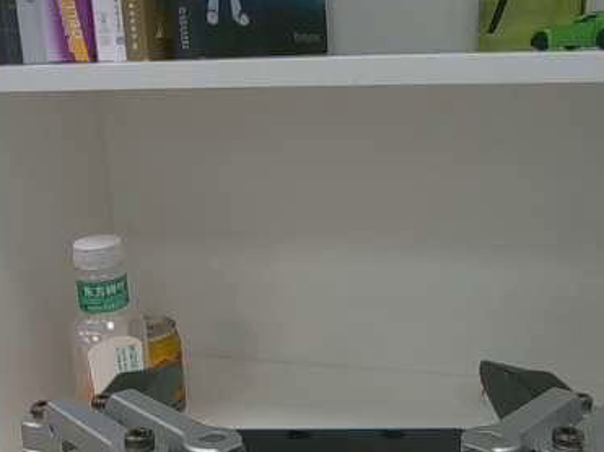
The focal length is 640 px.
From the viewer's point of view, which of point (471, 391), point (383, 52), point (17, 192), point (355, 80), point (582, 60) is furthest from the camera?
point (471, 391)

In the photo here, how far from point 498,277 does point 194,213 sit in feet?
1.097

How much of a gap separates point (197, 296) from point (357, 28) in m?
0.347

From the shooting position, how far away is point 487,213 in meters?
0.646

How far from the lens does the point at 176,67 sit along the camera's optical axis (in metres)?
0.422

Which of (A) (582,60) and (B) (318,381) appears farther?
(B) (318,381)

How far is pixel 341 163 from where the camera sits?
0.665 metres

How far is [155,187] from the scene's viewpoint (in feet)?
2.354

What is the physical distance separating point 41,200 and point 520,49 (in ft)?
1.517

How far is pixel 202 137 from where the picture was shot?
69.0cm

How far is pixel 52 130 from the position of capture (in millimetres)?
619

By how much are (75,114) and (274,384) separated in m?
0.353

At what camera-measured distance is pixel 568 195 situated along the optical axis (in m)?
0.624

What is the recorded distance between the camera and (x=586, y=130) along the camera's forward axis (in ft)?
1.986

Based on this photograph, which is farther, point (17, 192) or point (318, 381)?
point (318, 381)

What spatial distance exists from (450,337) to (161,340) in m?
0.303

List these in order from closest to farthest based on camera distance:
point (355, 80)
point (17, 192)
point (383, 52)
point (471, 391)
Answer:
point (355, 80)
point (17, 192)
point (383, 52)
point (471, 391)

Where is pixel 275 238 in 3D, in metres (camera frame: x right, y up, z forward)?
(-0.029, -0.013, 0.703)

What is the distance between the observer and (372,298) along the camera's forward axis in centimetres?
69.6

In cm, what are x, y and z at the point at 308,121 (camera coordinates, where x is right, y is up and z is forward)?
(0.7, 10.8, 66.1)

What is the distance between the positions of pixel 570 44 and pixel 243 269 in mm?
420

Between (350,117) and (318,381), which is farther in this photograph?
(318,381)

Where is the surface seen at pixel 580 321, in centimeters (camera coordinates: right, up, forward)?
(28.4, -9.7, 65.3)
